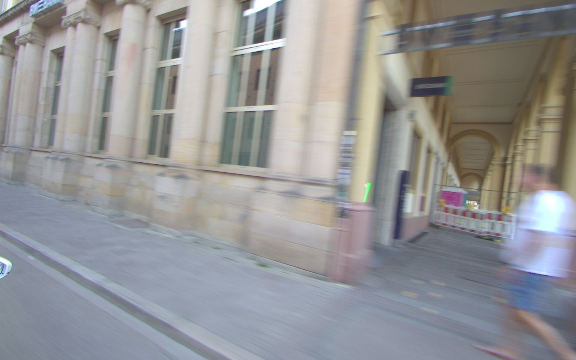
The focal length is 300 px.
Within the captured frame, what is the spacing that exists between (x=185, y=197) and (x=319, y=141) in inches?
131

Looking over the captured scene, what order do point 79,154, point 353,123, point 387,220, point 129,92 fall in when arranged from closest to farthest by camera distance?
point 353,123
point 387,220
point 129,92
point 79,154

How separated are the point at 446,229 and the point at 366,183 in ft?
38.0

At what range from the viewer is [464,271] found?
607 cm

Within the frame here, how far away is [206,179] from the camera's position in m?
6.64

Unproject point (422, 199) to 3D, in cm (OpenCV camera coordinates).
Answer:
(569, 46, 1265)

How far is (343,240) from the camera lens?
14.3 feet

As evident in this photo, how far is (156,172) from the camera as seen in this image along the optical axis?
7623 millimetres

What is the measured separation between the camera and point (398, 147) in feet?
24.7

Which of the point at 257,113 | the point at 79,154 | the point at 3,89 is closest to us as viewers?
the point at 257,113

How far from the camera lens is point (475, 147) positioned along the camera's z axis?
89.0 feet

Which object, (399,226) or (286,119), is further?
(399,226)

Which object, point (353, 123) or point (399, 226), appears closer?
point (353, 123)

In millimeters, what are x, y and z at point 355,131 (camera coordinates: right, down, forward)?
(1013, -845, 4564)

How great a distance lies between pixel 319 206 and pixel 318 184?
34 centimetres

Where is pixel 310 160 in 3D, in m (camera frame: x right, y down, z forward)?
(0.34, -0.43, 4.79)

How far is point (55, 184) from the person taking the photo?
9569 millimetres

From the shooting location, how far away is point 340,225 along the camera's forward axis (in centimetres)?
439

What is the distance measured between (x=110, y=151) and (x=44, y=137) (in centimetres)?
652

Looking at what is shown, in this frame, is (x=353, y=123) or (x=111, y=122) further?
(x=111, y=122)

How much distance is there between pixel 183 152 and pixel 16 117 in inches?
430

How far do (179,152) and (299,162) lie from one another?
3.02m

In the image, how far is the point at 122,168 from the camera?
8022 mm
